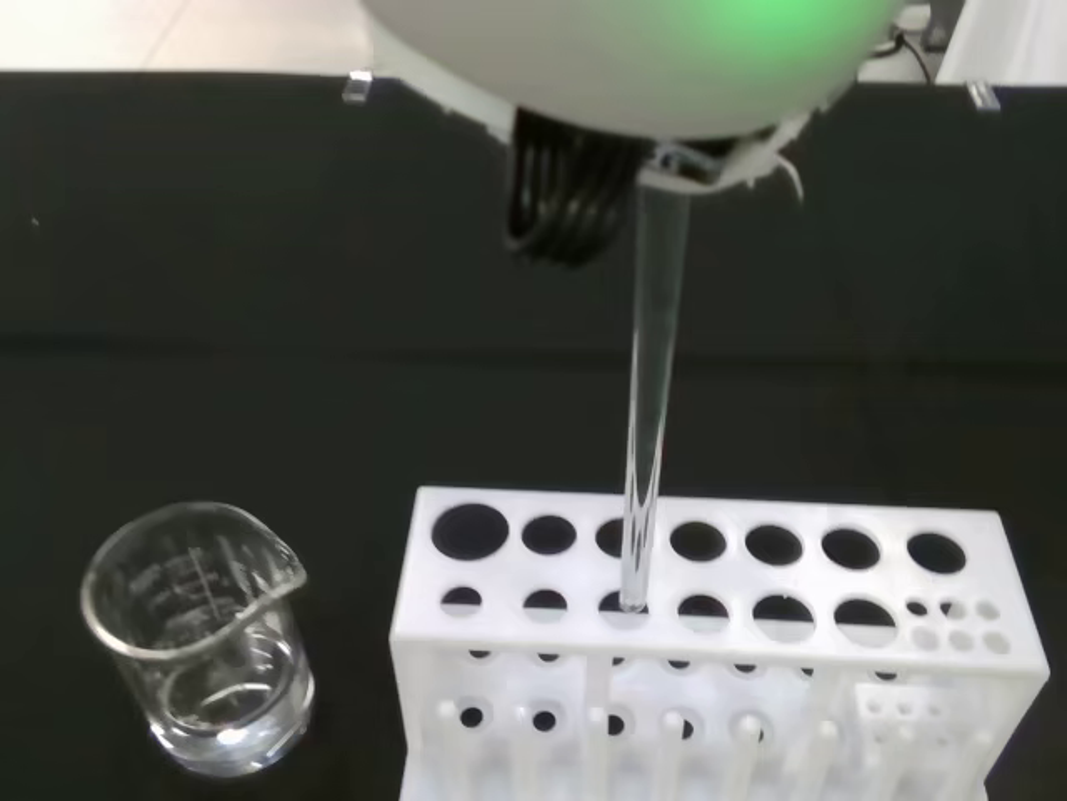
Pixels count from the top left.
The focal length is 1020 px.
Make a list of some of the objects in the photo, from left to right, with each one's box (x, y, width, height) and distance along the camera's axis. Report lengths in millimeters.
- glass beaker: [80, 502, 233, 276], 420 mm
- white test tube rack: [390, 487, 659, 314], 353 mm

